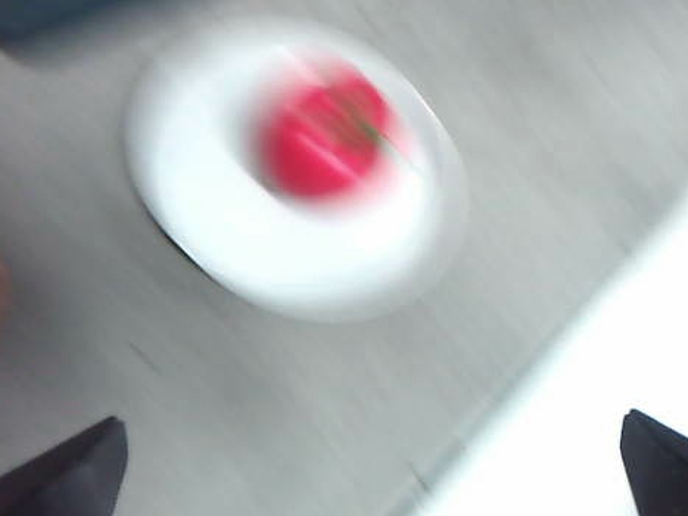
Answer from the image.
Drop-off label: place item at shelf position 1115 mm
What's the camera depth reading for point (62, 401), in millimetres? 328
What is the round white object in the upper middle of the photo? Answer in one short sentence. It looks like a white plate or shallow dish.
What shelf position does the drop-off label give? 1115 mm
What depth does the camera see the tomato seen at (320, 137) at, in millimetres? 369
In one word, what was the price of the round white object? Unknown
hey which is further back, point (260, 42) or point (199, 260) point (260, 42)
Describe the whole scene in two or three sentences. The photo is blurred by motion and shows a greyish surface with a round white dish that has a red, tomato-like item with a bit of green on it. Dark gripper tips show at the bottom left and bottom right corners. A bright white area fills the lower right.
